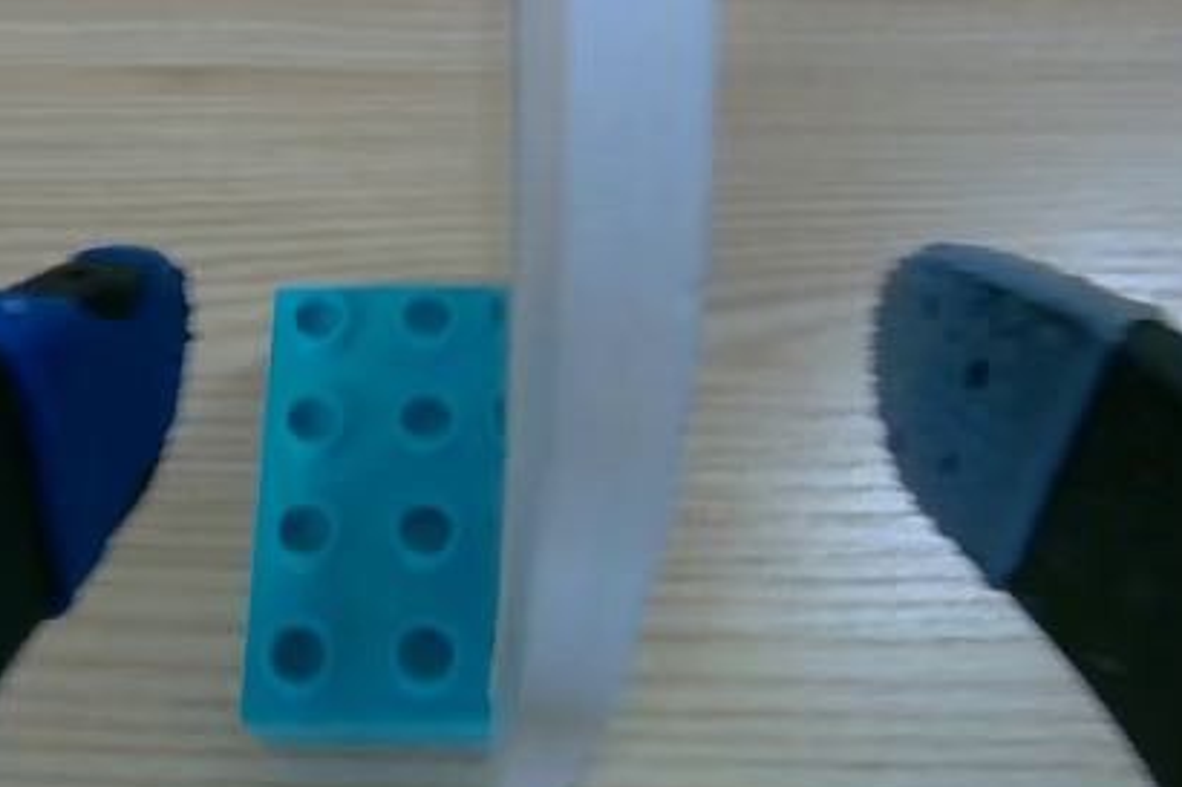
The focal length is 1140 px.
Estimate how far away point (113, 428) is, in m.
0.106
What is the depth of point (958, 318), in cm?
10.5
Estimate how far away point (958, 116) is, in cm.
22.1
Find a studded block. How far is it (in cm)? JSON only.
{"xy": [381, 520], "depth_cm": 14.6}
